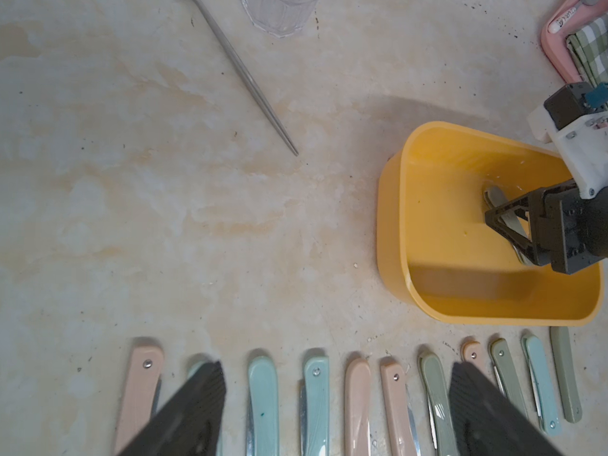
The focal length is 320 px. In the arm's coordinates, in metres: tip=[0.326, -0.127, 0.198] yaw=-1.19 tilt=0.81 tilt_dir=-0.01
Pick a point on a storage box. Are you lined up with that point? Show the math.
Storage box: at (392, 232)
Where the gripper would land if lowered straight down: (236, 306)
Error right in the image: about 0.116 m
Error up in the image: about 0.055 m
Image right, in the arm's axes = (cos(yaw), sin(yaw)) = (cos(-1.19), sin(-1.19)) = (0.372, -0.928)
Image up, in the arm's axes = (-sin(yaw), cos(yaw)) = (0.928, 0.372)
Move = error right * image right + error up * image up = 0.116 * (0.372, -0.928) + 0.055 * (0.928, 0.372) = (0.094, -0.087) m
Goal = tip + move = (0.326, -0.127) + (0.094, -0.087) = (0.420, -0.214) m
Length of the move = sqrt(0.094^2 + (-0.087)^2) = 0.128 m
Lined up (within 0.02 m)? 0.128 >= 0.02, so no
